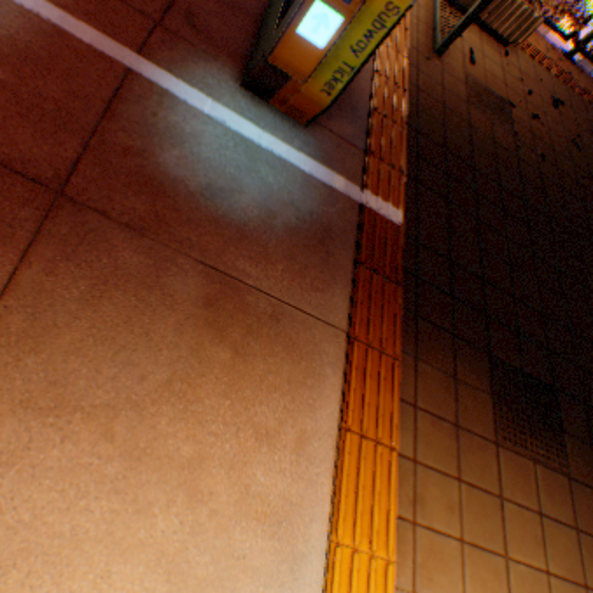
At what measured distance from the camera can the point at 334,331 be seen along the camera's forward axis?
2860 millimetres

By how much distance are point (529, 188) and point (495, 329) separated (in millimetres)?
1891

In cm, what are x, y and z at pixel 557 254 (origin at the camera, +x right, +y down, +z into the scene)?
(210, -34, 463)

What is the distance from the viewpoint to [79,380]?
6.66 ft

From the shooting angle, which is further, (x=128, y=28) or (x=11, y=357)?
(x=128, y=28)

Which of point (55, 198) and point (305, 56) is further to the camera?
point (305, 56)

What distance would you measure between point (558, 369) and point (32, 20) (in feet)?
12.3

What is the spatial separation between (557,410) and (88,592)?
2.95 m

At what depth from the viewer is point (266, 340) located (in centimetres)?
259

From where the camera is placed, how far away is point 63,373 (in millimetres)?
2011

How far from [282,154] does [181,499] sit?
2061 mm

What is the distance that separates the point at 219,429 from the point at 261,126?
1891mm

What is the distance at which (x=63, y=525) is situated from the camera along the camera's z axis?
1784mm

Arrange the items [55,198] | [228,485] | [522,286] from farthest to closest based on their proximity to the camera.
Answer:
[522,286] > [55,198] > [228,485]

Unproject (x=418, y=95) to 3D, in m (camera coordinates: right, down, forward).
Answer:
(1.00, -1.66, 4.66)

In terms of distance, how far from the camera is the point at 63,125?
2.54 m

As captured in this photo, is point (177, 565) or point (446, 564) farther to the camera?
point (446, 564)

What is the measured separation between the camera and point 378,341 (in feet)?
9.80

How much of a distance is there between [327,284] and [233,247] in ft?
1.85

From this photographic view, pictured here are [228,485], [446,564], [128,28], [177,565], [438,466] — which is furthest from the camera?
[128,28]

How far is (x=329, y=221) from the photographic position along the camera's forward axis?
3.26 meters

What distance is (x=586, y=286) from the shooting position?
4.64 metres

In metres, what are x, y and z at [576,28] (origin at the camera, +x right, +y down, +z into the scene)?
(2.92, -2.81, 6.00)
